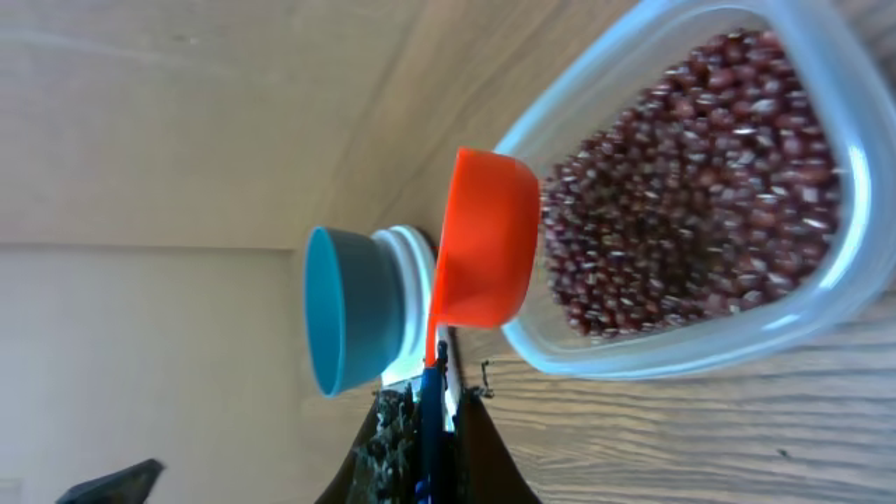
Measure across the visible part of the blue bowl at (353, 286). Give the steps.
True span ~ 13.7 cm
Edge pixels: (347, 233), (360, 383)
Apparent span = sqrt((360 - 347)**2 + (383 - 233)**2) = 151 px
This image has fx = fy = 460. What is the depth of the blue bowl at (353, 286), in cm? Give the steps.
Distance = focal length * true span / apparent span = 460 * 13.7 / 151 = 41.7 cm
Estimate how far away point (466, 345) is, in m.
0.403
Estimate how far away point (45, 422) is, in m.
0.925
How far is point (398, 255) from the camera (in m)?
0.435
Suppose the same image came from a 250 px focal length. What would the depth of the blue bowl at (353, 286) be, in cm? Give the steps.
Distance = focal length * true span / apparent span = 250 * 13.7 / 151 = 22.7 cm
